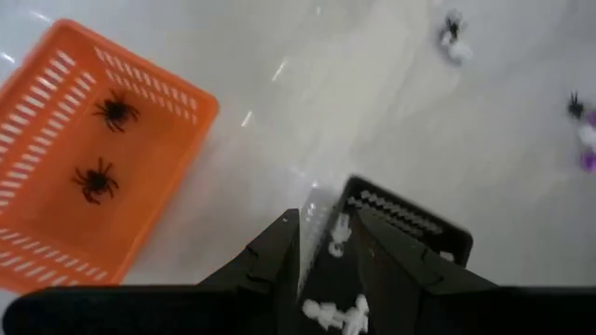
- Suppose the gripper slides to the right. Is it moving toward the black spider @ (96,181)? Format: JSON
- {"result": false}
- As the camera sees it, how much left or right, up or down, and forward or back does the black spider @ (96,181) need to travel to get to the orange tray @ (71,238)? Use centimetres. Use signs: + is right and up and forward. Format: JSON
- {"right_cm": -1.3, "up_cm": -4.1, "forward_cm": -0.8}
